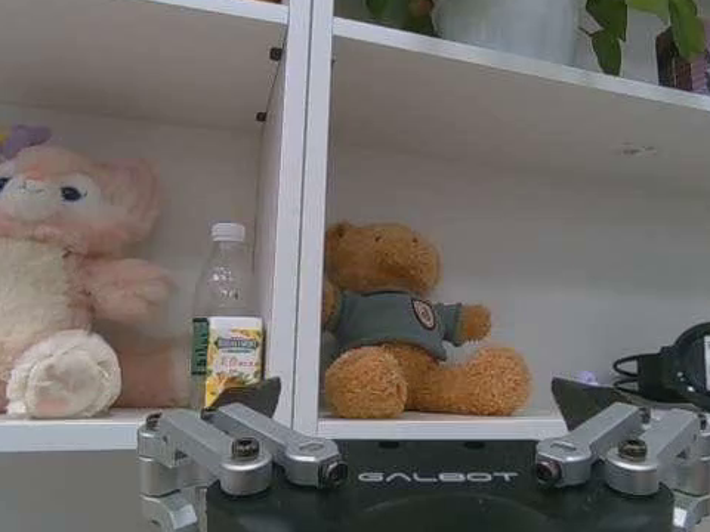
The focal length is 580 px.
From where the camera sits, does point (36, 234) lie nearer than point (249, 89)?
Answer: yes
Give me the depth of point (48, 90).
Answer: 0.622 m
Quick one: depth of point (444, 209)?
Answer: 0.766 m
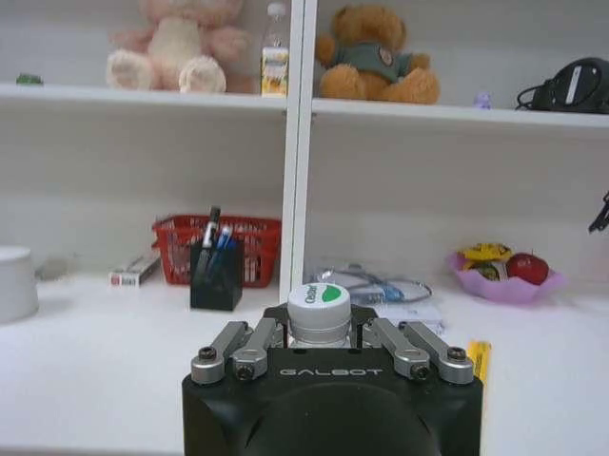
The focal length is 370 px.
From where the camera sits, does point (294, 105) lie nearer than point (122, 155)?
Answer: yes
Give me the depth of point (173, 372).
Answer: 0.446 m
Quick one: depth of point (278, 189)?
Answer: 0.849 m
